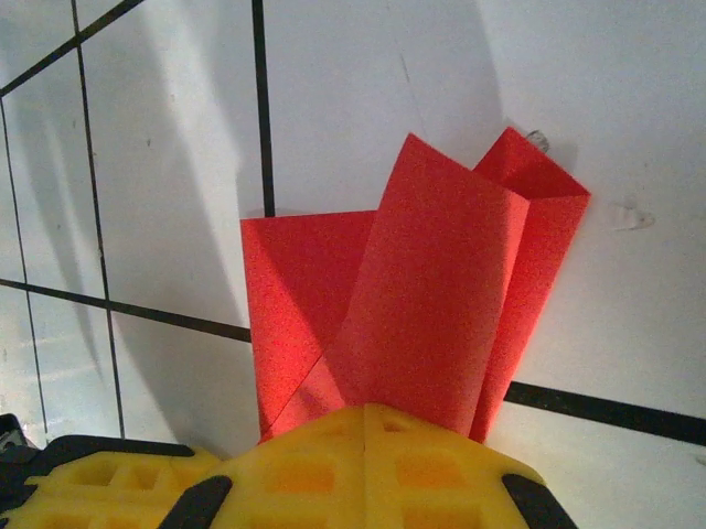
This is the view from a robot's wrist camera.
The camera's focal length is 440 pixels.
The spot at pixel (x=490, y=358) — depth?
A. 4.7 inches
B. 2.9 inches
Answer: B
From the camera's point of view, how much farther is the spot at pixel (x=372, y=268) than the spot at pixel (x=628, y=235)? Answer in inches.
Answer: 0.8 inches
Depth-wise, which is further back, the spot at pixel (x=56, y=207) or the spot at pixel (x=220, y=391)?
A. the spot at pixel (x=56, y=207)
B. the spot at pixel (x=220, y=391)
Answer: A
